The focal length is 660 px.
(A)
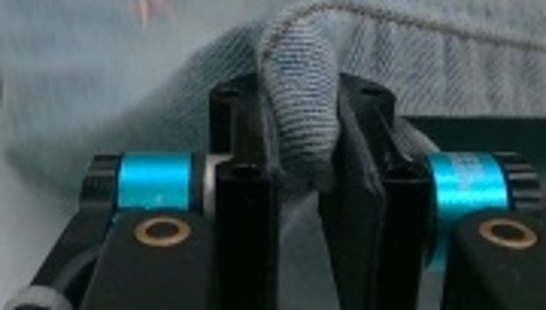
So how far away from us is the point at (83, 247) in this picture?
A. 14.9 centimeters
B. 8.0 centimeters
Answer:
B.
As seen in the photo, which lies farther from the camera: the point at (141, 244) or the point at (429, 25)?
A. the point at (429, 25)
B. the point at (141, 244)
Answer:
A.
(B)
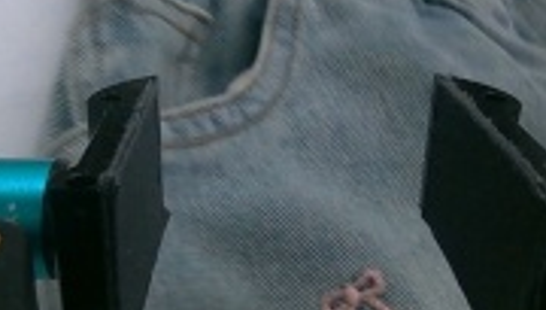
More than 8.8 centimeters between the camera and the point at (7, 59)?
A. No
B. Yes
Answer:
B.
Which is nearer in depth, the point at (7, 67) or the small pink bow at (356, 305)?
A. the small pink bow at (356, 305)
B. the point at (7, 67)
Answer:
A.
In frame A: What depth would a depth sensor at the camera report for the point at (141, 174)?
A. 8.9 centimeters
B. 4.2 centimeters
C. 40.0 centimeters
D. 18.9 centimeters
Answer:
A.
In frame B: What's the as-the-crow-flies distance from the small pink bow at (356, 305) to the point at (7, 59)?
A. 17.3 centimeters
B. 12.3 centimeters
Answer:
B.
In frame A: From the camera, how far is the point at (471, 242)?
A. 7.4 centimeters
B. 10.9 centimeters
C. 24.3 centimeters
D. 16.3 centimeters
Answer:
A.
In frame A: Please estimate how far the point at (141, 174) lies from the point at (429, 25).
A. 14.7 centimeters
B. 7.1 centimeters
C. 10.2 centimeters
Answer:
C.
